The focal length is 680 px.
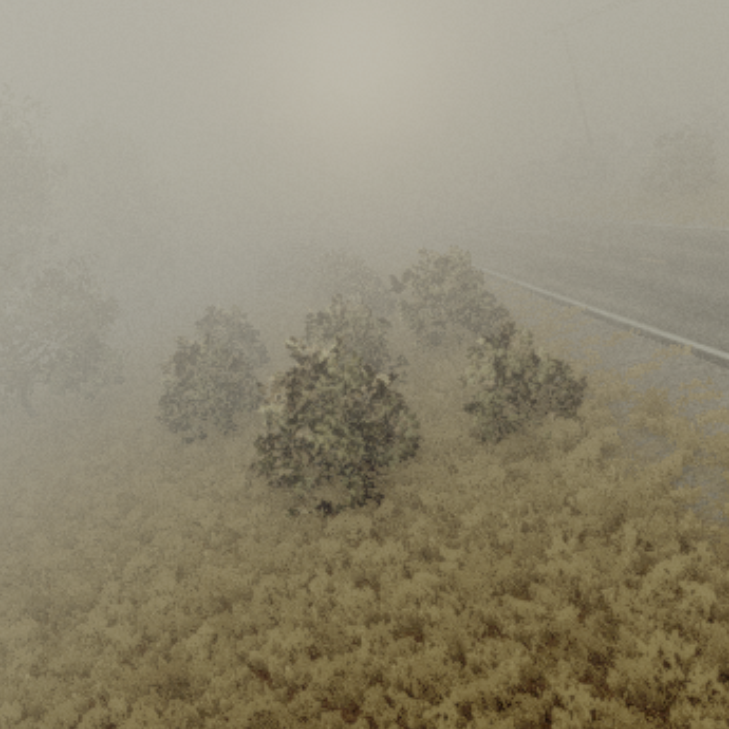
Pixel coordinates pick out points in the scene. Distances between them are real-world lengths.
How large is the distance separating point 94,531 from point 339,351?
845cm

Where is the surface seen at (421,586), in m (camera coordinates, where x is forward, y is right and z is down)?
(11.82, 0.82, 3.63)

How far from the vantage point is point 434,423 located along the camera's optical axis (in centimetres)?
1881

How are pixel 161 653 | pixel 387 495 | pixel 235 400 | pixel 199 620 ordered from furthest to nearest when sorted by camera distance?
pixel 235 400 → pixel 387 495 → pixel 199 620 → pixel 161 653

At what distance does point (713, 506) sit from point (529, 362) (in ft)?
15.6

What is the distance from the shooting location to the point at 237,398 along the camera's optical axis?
24233 millimetres

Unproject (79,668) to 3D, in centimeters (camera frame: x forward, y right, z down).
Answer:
(1246, -542, 571)

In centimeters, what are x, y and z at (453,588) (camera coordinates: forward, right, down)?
(1211, 136, 372)

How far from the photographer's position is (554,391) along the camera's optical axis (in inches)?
648

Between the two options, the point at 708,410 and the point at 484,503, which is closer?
the point at 484,503

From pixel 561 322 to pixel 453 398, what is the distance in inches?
242

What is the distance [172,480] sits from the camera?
20408mm

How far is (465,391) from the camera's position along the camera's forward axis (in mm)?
20242

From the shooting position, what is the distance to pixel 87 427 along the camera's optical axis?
98.0 feet

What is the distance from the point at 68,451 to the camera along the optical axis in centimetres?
2739

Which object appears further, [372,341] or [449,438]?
[372,341]

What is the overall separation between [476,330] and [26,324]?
27510mm

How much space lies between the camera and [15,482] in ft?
84.5

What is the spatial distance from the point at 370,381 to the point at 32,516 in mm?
13333

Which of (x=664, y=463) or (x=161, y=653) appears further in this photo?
(x=664, y=463)

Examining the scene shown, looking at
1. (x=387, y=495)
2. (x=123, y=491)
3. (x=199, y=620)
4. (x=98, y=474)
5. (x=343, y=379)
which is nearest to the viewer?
(x=199, y=620)

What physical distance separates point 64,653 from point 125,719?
2.29m

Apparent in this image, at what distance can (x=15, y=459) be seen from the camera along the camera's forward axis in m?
29.0
